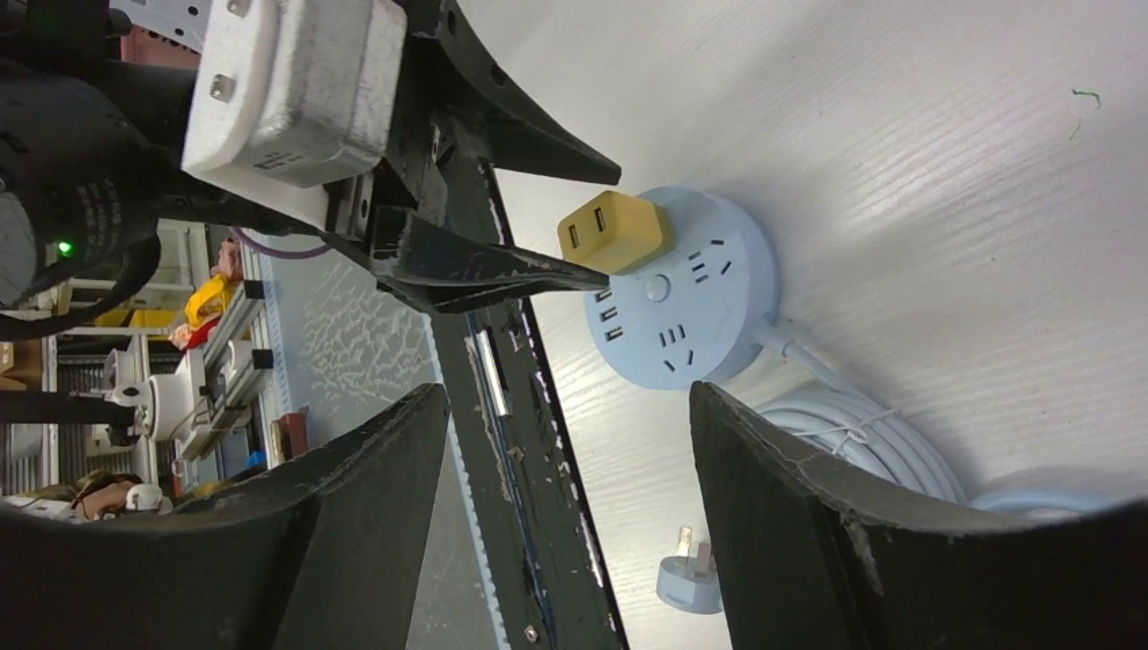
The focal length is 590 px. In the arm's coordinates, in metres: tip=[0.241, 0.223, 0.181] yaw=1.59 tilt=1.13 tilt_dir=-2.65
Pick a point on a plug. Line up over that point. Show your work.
Plug: pixel (615, 233)
Going straight down, the gripper lands at: (815, 374)
Offset right in the picture ~ -0.067 m
Offset up in the picture ~ 0.065 m
Picture right, in the arm's axes = (cos(yaw), sin(yaw)) = (cos(1.59), sin(1.59)) = (-0.019, 1.000)
Picture up, in the arm's axes = (-sin(yaw), cos(yaw)) = (-1.000, -0.019)
Move = offset right * picture right + offset up * picture up = -0.067 * (-0.019, 1.000) + 0.065 * (-1.000, -0.019) = (-0.064, -0.068) m
New position = tip + move = (0.241, 0.223) + (-0.064, -0.068) = (0.177, 0.155) m
Distance to move = sqrt((-0.064)**2 + (-0.068)**2) = 0.093 m
Lined up to begin with (within 0.02 m)? 0.093 >= 0.02, so no
